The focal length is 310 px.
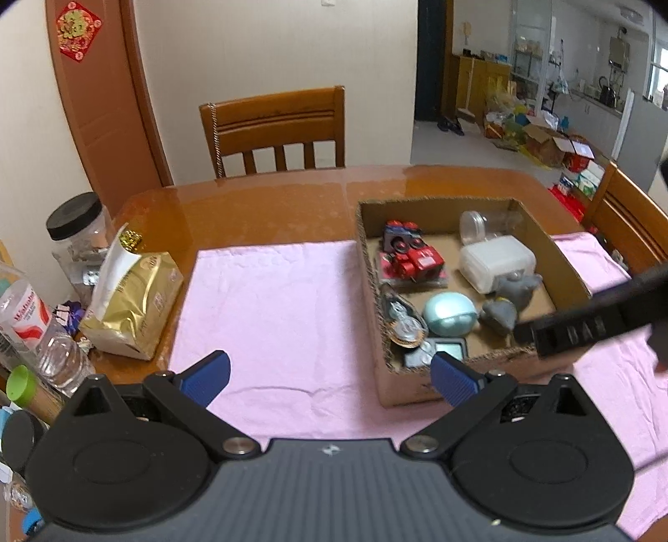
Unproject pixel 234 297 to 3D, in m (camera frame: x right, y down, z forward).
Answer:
(-0.120, 0.021, 0.378)

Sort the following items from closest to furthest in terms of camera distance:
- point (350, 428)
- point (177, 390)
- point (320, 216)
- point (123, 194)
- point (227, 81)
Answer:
1. point (177, 390)
2. point (350, 428)
3. point (320, 216)
4. point (123, 194)
5. point (227, 81)

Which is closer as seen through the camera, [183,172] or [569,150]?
[183,172]

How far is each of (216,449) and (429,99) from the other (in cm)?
414.8

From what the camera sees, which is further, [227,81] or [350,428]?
[227,81]

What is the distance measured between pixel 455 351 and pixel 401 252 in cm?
13.3

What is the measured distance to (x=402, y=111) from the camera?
1860 mm

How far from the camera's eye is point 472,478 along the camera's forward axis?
1.79 inches

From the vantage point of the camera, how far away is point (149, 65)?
139.2 cm

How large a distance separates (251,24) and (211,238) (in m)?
1.731

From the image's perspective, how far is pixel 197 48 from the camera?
4.558 feet

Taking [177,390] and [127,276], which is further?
[127,276]

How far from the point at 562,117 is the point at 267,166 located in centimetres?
419.6

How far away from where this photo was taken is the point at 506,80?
2728 millimetres

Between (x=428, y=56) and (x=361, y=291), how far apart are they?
3864mm

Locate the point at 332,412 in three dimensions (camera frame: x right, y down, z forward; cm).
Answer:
(0.2, 12.3, 27.3)

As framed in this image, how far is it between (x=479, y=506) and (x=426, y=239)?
41.5 cm

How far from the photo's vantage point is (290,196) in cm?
54.2

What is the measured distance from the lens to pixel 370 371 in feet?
0.990

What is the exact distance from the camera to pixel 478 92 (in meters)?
2.858

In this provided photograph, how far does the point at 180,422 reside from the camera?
0.218 ft

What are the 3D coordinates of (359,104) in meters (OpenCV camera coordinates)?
(0.191, -1.164, 1.808)

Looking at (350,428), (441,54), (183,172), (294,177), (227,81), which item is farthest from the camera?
(441,54)
